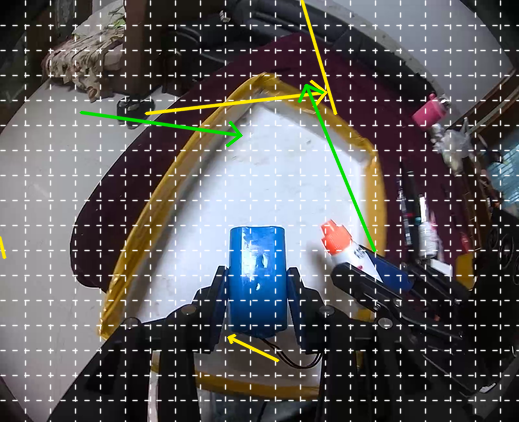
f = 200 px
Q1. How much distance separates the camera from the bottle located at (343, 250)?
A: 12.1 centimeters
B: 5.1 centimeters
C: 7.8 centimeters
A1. A

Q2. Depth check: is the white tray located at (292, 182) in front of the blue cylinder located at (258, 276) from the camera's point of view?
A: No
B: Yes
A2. A

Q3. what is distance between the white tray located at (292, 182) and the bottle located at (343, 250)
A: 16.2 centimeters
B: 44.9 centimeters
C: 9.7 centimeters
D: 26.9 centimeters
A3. C

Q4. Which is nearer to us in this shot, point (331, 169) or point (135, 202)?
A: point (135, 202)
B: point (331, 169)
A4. A

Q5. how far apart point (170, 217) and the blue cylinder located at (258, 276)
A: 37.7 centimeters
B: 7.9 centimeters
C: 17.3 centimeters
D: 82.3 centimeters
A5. B

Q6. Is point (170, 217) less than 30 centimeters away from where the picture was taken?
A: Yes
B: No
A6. A

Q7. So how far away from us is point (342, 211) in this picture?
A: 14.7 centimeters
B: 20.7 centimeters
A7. B

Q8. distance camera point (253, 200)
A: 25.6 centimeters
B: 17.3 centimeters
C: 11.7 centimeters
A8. B

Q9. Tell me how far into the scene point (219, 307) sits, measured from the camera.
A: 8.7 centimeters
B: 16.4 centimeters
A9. A

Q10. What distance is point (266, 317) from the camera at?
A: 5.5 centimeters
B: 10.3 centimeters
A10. B

